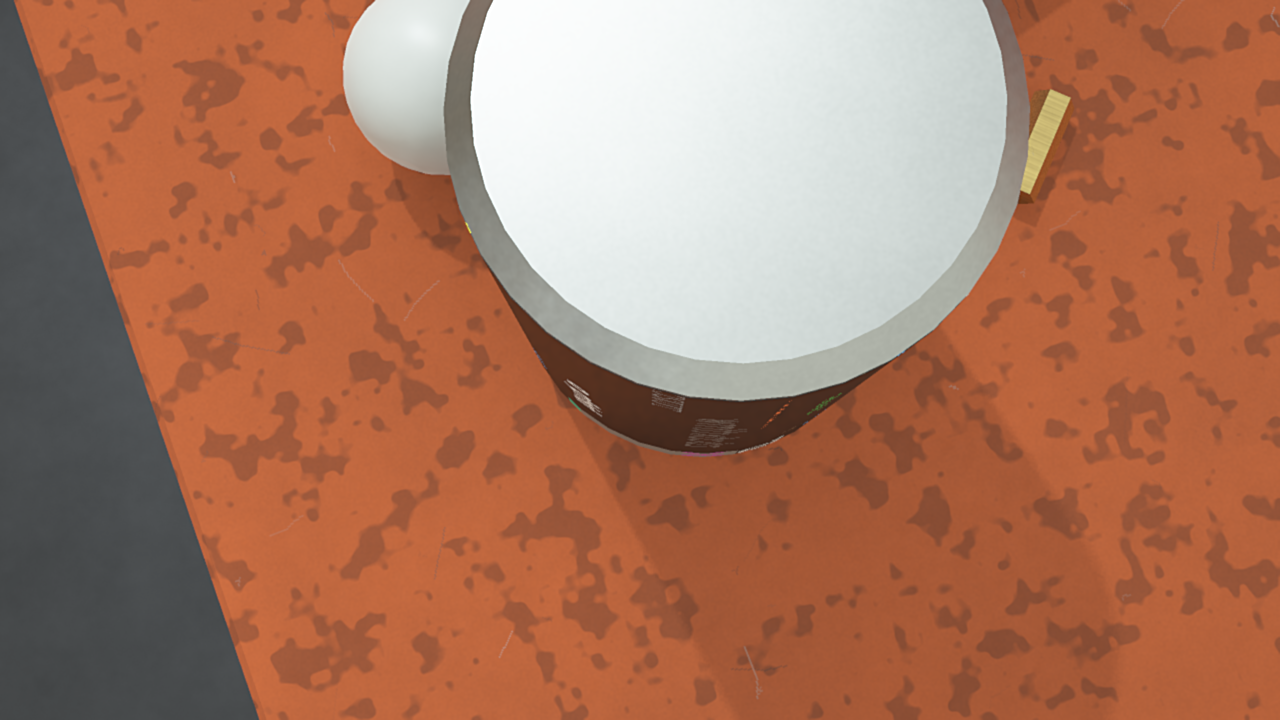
Which is closer to where the photo was taken from, the spot at 96,435 or the can at 732,194? Answer in a sentence.
I'd say the can at 732,194.

Camera distance of the spot at 428,56? Measure in cm. A rough figure will do. Answer in a sentence.
Its depth is about 23 cm.

Does the spot at 142,604 fall at a range of less than 200 cm from the camera? True or false?
true

Measure the can at 732,194 to the spot at 428,56, straight line. Measure in cm. A rough figure will do. Answer in a sentence.
The distance is about 10 cm.

